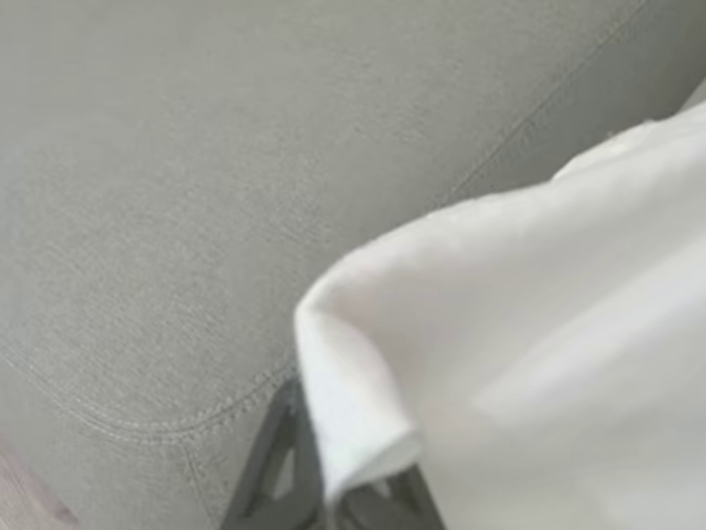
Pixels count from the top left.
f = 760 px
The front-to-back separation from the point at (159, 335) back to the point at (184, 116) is 144 mm.
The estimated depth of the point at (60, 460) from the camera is 432 mm.
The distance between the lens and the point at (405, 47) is 511 mm.
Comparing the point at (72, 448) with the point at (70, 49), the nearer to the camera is the point at (72, 448).
